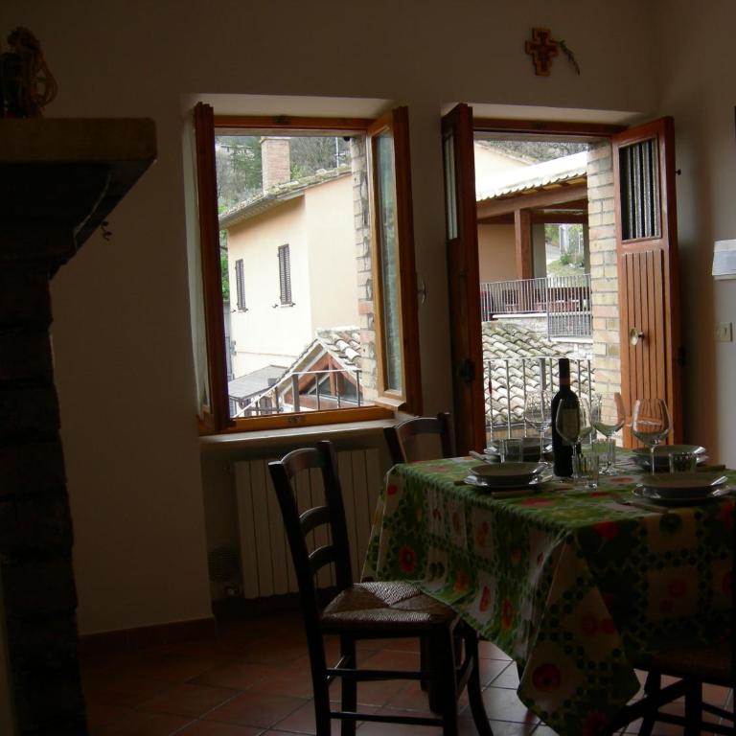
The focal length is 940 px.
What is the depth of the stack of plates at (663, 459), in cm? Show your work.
Endpoints: (632, 462), (706, 452)
True size: about 21.7 cm
Size in the image = sqrt((706 - 632)^2 + (462 - 452)^2) = 75 px
Distance = focal length * true size / size in the image = 940 * 21.7 / 75 = 272.0 cm
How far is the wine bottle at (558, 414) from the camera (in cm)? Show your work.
Endpoints: (565, 358), (564, 478)
True size: about 34.2 cm
Size in the image = sqrt((565 - 564)^2 + (478 - 358)^2) = 120 px
Distance = focal length * true size / size in the image = 940 * 34.2 / 120 = 267.9 cm
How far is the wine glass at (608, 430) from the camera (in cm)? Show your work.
Endpoints: (601, 393), (606, 473)
True size: about 23.5 cm
Size in the image = sqrt((606 - 601)^2 + (473 - 393)^2) = 80 px
Distance = focal length * true size / size in the image = 940 * 23.5 / 80 = 276.1 cm
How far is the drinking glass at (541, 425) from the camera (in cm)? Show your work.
Endpoints: (540, 390), (542, 459)
True size: about 21.7 cm
Size in the image = sqrt((542 - 540)^2 + (459 - 390)^2) = 69 px
Distance = focal length * true size / size in the image = 940 * 21.7 / 69 = 295.6 cm
